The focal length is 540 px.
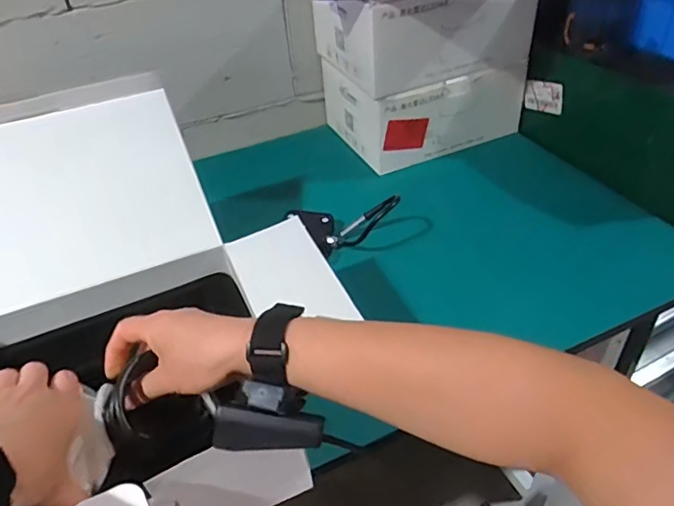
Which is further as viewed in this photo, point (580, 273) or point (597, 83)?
point (580, 273)

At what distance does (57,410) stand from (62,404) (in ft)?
0.033

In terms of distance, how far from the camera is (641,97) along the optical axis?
2.375ft

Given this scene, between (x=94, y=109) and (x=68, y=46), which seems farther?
(x=68, y=46)

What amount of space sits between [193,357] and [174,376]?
0.103ft

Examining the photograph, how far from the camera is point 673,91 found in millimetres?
675

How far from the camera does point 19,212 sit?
529 millimetres

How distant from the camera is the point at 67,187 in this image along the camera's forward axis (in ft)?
1.798

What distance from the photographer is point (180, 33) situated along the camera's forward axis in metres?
0.799

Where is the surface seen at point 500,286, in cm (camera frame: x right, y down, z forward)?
(30.1, 6.2, 99.3)

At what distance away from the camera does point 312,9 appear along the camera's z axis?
2.802 feet

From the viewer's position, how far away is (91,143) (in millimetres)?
563

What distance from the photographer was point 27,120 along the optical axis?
0.558 m

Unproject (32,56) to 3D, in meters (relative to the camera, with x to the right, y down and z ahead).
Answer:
(-0.420, -0.271, 0.747)

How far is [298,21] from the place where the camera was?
0.868 meters

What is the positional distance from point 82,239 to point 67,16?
377 mm

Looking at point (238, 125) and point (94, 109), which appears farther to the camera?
point (238, 125)

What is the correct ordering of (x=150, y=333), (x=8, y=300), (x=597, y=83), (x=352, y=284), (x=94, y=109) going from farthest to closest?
1. (x=597, y=83)
2. (x=352, y=284)
3. (x=94, y=109)
4. (x=8, y=300)
5. (x=150, y=333)

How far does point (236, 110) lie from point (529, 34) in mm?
476

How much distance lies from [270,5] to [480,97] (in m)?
0.354

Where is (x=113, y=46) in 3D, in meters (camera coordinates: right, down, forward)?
(-0.322, -0.297, 0.778)

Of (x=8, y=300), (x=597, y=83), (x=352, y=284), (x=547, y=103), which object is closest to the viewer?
(x=8, y=300)

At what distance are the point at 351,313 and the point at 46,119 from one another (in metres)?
0.383
